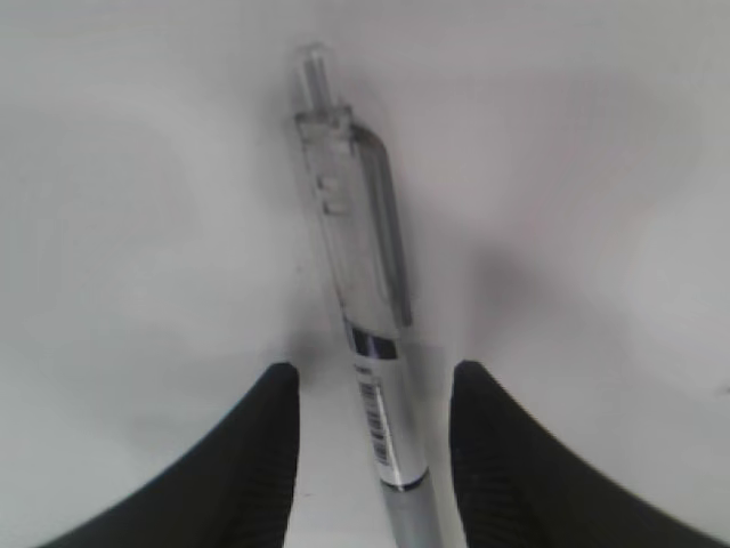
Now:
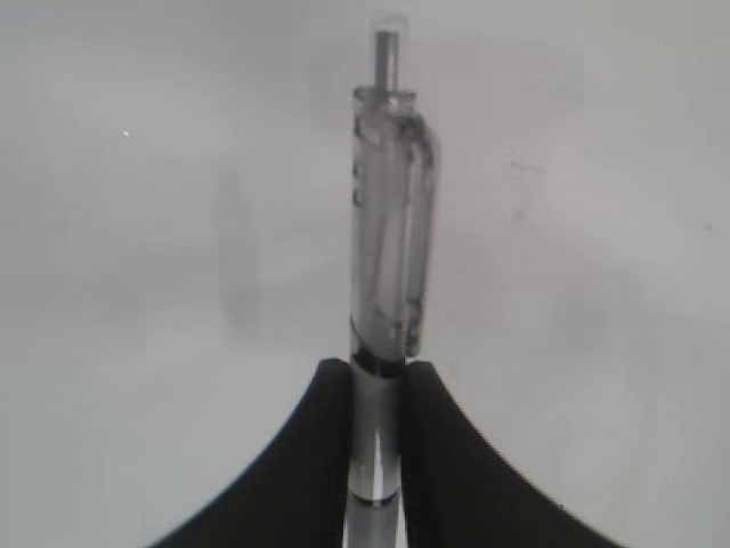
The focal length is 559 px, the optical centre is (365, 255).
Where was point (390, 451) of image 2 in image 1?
moved
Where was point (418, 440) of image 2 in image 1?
on the gripper
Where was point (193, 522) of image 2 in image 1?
on the gripper
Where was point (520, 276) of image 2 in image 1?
[691, 469]
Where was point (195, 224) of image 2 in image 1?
[278, 194]
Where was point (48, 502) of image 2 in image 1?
out of view
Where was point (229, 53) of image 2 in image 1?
out of view
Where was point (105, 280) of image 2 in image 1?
[97, 217]
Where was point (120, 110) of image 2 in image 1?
out of view
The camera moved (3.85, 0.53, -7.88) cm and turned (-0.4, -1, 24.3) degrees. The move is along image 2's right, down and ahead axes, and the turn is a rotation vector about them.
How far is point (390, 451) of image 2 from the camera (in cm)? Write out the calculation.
In image 1: it moved, so can't triangulate
Estimated depth ≈ 11.6 cm
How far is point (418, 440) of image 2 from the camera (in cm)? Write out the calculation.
In image 1: it moves with the camera, so can't triangulate
Estimated depth ≈ 9.0 cm
